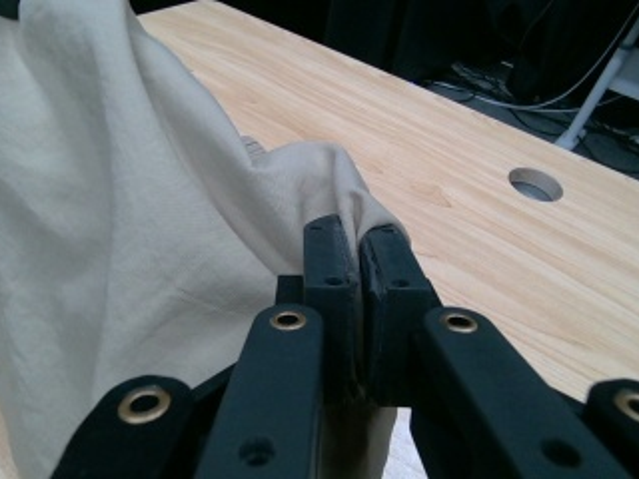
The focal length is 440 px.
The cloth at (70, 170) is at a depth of 153 millimeters.
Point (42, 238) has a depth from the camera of 152 millimeters.
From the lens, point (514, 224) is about 361 millimeters away.
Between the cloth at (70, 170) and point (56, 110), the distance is 26 millimeters.
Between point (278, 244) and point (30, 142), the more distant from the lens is point (30, 142).
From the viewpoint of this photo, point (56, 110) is 159 millimeters away.
